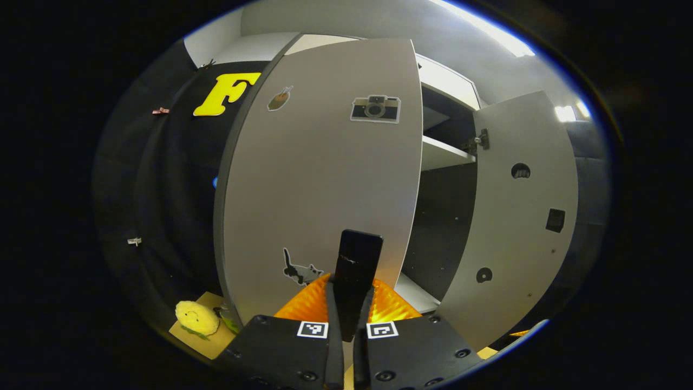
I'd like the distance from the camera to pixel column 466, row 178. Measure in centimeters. That's 36.9 centimeters.
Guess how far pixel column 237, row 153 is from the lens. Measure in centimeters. I'd say 19.5 centimeters.
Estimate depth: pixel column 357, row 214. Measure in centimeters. I'd say 16.2 centimeters.
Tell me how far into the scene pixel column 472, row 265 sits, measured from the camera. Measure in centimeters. That's 28.4 centimeters.
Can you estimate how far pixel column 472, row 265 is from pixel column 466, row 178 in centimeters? It's about 24.7 centimeters.
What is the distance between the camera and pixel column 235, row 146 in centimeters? 19.7 centimeters from the camera.
